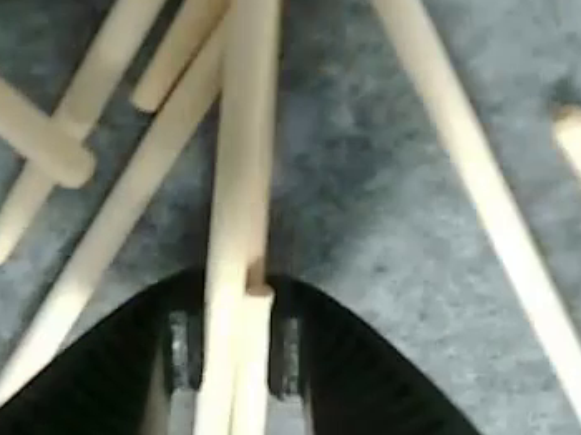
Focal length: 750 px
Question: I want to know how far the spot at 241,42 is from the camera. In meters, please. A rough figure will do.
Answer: It's about 0.10 meters away.

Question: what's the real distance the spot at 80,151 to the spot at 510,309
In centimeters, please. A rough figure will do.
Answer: Roughly 7 centimeters.

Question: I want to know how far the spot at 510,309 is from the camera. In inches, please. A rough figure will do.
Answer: It's about 5 inches away.

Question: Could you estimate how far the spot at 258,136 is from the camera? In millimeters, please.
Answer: It's roughly 105 millimeters from the lens.

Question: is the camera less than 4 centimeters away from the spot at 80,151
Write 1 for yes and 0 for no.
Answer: 0

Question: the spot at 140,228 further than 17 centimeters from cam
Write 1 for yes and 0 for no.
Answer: 0

